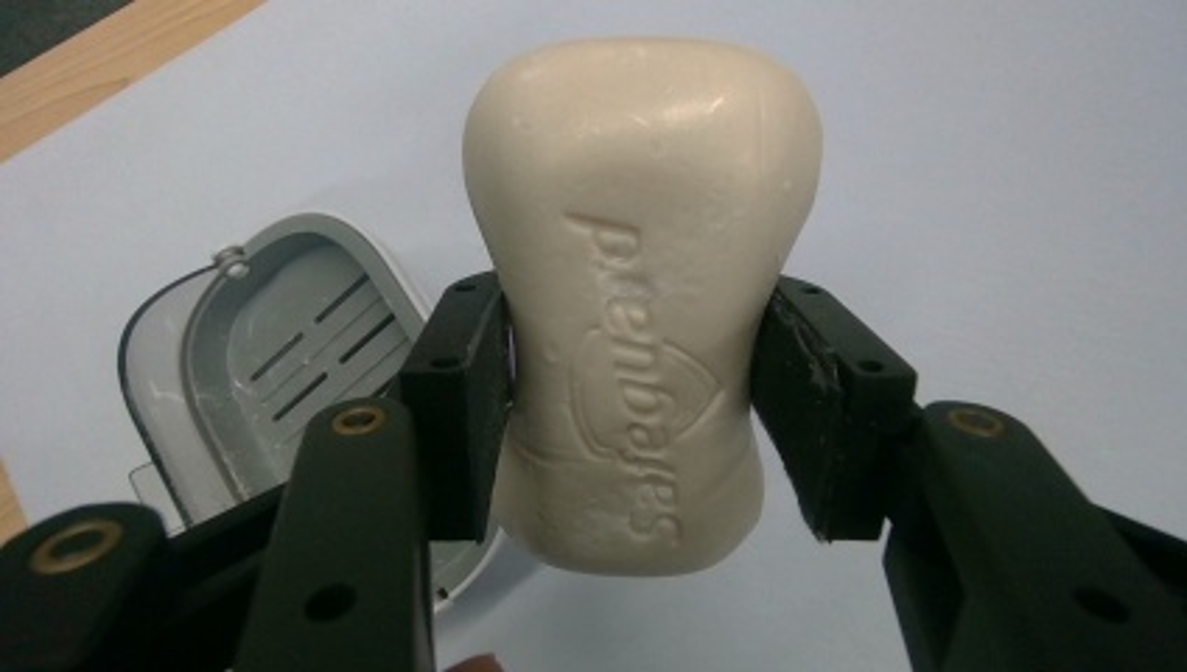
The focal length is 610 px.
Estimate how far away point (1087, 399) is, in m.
0.217
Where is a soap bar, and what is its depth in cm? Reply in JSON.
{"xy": [639, 147], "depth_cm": 8.4}
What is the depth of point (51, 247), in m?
0.240
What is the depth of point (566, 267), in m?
0.091
